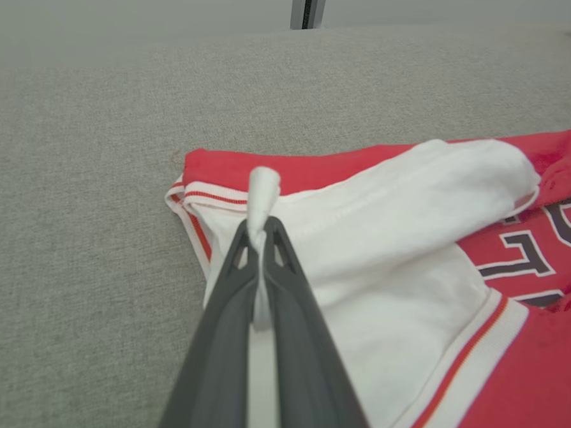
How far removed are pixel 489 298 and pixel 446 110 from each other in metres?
0.169

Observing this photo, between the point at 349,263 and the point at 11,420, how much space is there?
0.150 meters

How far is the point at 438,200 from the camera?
5.98 inches

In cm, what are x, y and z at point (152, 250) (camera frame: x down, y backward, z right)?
(1.9, -16.3, -7.1)

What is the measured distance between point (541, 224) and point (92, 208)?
26.9cm

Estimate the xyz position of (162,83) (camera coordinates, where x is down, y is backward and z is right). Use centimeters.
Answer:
(-11.4, -26.4, -10.8)

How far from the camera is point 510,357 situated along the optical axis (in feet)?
0.456

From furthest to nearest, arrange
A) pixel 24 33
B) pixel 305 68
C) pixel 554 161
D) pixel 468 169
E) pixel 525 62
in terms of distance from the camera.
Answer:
1. pixel 24 33
2. pixel 525 62
3. pixel 305 68
4. pixel 554 161
5. pixel 468 169

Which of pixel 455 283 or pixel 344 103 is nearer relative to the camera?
pixel 455 283

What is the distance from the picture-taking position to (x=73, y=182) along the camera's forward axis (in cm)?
18.7

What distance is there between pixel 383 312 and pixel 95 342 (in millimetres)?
129

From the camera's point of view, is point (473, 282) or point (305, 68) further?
point (305, 68)

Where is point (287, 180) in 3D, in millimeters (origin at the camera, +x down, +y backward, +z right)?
(-20, -186, 1)

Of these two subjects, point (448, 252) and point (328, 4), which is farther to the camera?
point (328, 4)

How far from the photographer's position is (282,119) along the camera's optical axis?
0.238 m

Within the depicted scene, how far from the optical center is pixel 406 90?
0.276 meters

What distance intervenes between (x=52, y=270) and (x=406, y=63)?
0.339m

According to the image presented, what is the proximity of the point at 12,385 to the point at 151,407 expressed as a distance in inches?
2.37

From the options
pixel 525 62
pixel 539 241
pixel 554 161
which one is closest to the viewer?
pixel 539 241

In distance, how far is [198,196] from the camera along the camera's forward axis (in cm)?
16.0

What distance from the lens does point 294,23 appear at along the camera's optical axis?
2.135 feet

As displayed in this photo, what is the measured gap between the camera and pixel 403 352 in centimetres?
13.3

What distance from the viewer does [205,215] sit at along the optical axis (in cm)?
15.1
